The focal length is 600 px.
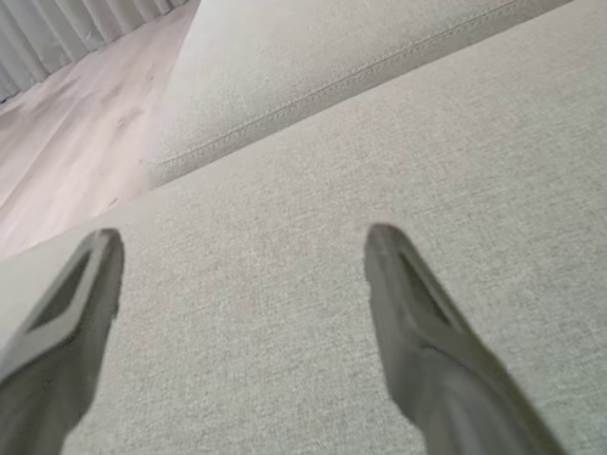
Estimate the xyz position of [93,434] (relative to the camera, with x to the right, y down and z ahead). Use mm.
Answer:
(-95, 94, 266)

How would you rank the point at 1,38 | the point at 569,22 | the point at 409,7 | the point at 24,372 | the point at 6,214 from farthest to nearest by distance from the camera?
the point at 1,38, the point at 6,214, the point at 409,7, the point at 569,22, the point at 24,372

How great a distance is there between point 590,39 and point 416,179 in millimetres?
149

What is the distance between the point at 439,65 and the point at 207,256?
231 millimetres

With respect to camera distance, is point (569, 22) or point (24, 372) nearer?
point (24, 372)

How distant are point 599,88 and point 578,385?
17.9 centimetres

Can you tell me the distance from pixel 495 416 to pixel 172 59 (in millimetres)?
2669

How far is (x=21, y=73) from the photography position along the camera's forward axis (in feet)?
12.776

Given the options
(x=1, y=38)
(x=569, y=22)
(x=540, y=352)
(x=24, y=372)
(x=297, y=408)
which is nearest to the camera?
(x=24, y=372)

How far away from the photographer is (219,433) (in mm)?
239

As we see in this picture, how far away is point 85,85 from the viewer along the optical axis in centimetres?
297.4

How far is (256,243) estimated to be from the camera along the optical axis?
12.84 inches

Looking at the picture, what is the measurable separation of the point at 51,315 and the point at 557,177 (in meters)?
0.242

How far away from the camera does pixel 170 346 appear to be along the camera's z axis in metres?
0.290

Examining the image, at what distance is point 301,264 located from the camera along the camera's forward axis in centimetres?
29.6

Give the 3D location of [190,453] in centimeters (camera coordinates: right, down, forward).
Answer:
(-4.5, 8.9, 23.8)

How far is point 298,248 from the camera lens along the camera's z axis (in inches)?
12.08

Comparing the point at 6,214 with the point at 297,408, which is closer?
the point at 297,408

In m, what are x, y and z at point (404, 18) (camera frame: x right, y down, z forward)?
(0.101, -0.212, 0.611)

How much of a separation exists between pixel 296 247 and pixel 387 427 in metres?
0.117

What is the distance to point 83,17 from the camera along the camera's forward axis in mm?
3717

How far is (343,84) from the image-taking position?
2.002 feet
